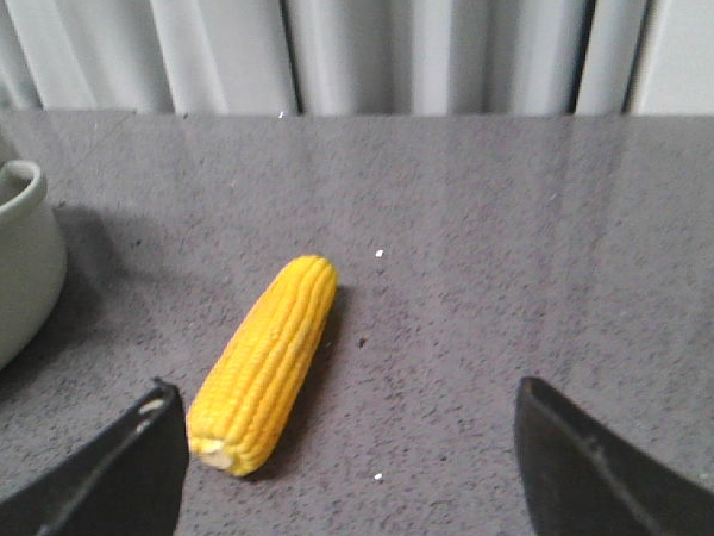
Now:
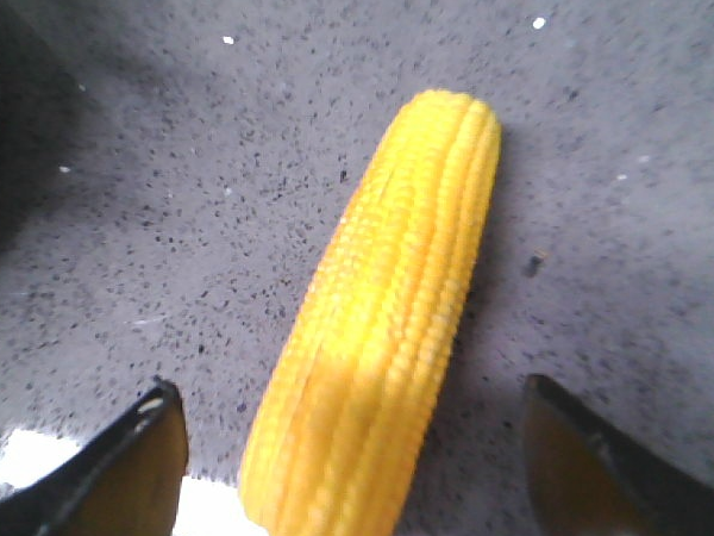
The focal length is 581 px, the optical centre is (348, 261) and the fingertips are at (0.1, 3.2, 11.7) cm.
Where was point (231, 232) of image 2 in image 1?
[191, 342]
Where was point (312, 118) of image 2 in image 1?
[242, 290]
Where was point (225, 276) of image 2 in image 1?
[185, 362]
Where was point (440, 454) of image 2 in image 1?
[308, 433]
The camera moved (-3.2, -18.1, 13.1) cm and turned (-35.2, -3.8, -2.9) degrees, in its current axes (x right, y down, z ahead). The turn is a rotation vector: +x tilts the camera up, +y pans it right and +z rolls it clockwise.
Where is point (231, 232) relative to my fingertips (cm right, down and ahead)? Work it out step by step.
Same point in image 1: (191, 342)
Lens distortion: small
Without the rotation = (191, 342) rotated by (35.2, 3.8, 2.9) degrees = (223, -45)
Parallax in y = -45 - 232 = -277 px
Pixels from centre = -45 - 261 = -306 px
Depth = (focal length * move down - pixels from centre * move ahead) / parallax = (581 * (-18.1) - (-306) * 13.1) / (-277) = (-10516.1 - (-4008.6)) / (-277) = -6507.5 / (-277) = 23.5 cm
Right of the camera = (x - centre x) * depth / focal length = (231 - 348) * 23.5 / 581 = -4.7 cm
Down from the camera = (y - centre y) * depth / focal length = (232 - 261) * 23.5 / 581 = -1.2 cm
From the fingertips = (right, down, depth) - fingertips = (-4.7, -1.2, 23.5) - (0.1, 3.2, 11.7) = (-4.8, -4.4, 11.8) cm
Between the fingers? no
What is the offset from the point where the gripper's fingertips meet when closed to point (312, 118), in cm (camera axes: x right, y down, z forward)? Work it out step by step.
Same point in image 1: (242, 290)
Lens distortion: small
Without the rotation = (242, 290) rotated by (35.2, 3.8, 2.9) degrees = (276, -111)
Parallax in y = -111 - 118 = -229 px
Pixels from centre = -111 - 261 = -372 px
Depth = (focal length * move down - pixels from centre * move ahead) / parallax = (581 * (-18.1) - (-372) * 13.1) / (-229) = (-10516.1 - (-4873.2)) / (-229) = -5642.9 / (-229) = 24.6 cm
Right of the camera = (x - centre x) * depth / focal length = (312 - 348) * 24.6 / 581 = -1.5 cm
Down from the camera = (y - centre y) * depth / focal length = (118 - 261) * 24.6 / 581 = -6.1 cm
From the fingertips = (right, down, depth) - fingertips = (-1.5, -6.1, 24.6) - (0.1, 3.2, 11.7) = (-1.6, -9.3, 12.9) cm
Between the fingers? no
